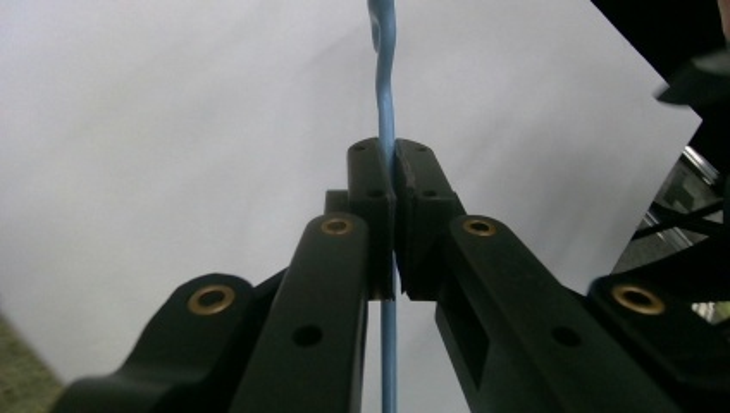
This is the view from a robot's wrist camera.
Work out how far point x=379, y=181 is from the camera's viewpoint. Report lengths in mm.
Approximately 94 mm.
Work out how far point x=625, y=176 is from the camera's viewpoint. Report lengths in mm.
Approximately 383 mm.
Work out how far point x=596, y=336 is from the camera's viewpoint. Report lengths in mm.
Approximately 52 mm.
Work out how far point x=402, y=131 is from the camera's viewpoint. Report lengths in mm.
Approximately 309 mm.
